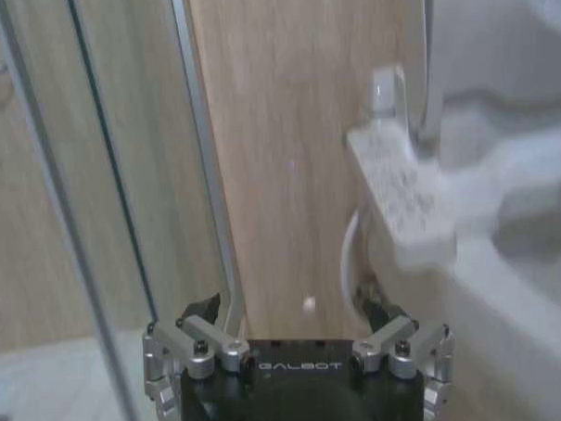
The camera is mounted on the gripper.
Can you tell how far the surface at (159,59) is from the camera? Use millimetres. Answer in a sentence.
It's roughly 610 millimeters from the lens.

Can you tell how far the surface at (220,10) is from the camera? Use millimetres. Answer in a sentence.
It's roughly 685 millimeters from the lens.

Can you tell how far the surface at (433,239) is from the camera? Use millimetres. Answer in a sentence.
It's roughly 260 millimeters from the lens.

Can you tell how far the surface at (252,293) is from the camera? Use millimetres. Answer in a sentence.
It's roughly 789 millimeters from the lens.

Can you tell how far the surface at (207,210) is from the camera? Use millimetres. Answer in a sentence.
It's roughly 747 millimeters from the lens.

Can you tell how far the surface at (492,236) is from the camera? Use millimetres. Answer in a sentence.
It's roughly 371 millimeters from the lens.

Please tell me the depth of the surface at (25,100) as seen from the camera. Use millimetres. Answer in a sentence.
I'd estimate 294 millimeters.

